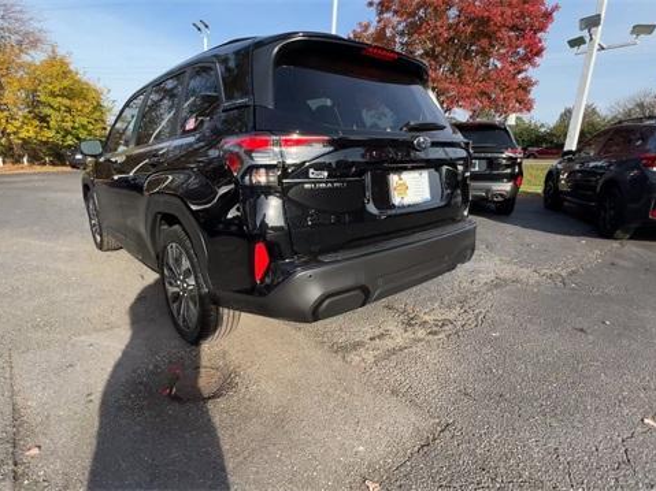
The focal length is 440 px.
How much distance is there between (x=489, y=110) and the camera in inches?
726

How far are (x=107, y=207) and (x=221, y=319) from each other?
2179 millimetres

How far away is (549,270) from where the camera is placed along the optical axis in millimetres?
4711

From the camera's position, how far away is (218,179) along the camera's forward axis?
2.22 metres

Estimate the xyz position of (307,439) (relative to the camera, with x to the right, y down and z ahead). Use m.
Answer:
(-0.10, 0.91, 2.04)

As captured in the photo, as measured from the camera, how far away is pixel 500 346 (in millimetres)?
2966

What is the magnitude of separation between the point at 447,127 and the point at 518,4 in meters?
16.6

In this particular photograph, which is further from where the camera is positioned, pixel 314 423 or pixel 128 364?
pixel 128 364

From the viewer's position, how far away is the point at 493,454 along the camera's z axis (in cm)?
196

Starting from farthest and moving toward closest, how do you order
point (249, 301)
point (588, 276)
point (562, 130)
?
point (562, 130) > point (588, 276) > point (249, 301)

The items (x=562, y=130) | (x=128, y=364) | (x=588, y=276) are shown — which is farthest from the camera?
(x=562, y=130)

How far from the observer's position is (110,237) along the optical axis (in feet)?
14.6

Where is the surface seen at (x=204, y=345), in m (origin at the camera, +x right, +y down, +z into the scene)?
(-0.83, 0.67, 2.92)

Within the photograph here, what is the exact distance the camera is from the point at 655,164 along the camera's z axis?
514 centimetres

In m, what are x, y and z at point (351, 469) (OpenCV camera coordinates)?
(0.10, 0.96, 1.86)

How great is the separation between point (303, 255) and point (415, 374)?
3.53ft

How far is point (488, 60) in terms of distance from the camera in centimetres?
1744

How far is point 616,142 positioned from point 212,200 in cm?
627

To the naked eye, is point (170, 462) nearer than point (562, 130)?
Yes

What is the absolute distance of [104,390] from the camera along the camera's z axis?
2.40 m

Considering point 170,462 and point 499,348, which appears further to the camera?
point 499,348

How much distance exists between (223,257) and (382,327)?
4.77ft

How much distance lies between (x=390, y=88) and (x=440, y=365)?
1.80m
